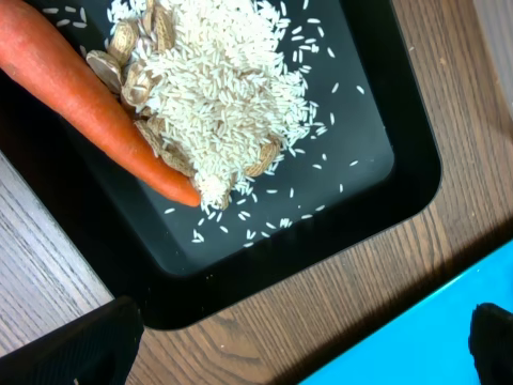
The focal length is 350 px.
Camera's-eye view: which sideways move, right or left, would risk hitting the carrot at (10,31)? left
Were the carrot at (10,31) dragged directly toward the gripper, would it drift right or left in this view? right
